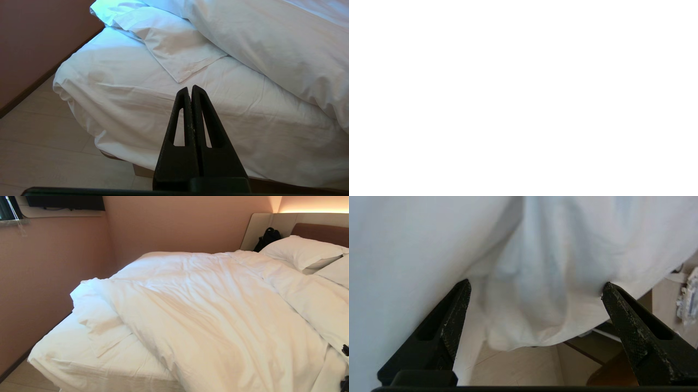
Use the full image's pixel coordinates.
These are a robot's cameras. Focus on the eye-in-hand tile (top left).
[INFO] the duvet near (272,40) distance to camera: 15.1 inches
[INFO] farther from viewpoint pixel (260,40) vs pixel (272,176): Pixel (272,176)
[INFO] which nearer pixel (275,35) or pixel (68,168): Pixel (275,35)
